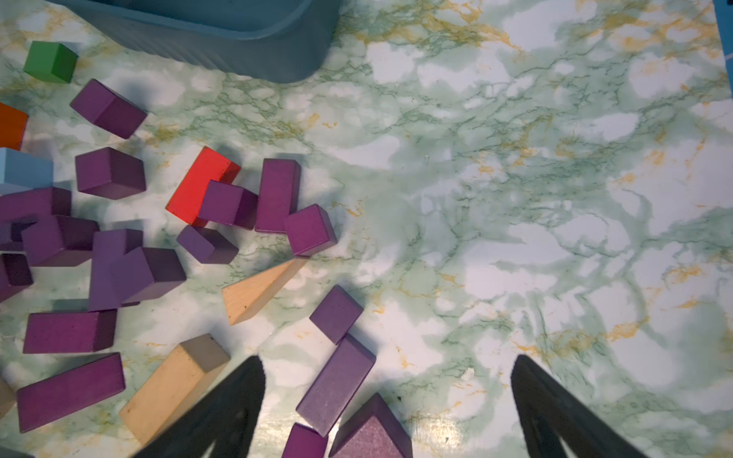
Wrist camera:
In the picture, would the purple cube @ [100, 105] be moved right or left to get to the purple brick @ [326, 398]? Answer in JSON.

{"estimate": "right"}

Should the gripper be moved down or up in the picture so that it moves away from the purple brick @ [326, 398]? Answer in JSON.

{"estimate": "up"}

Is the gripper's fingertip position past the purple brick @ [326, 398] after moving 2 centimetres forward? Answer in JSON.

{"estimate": false}

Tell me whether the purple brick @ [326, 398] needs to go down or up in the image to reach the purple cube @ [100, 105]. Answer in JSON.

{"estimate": "up"}

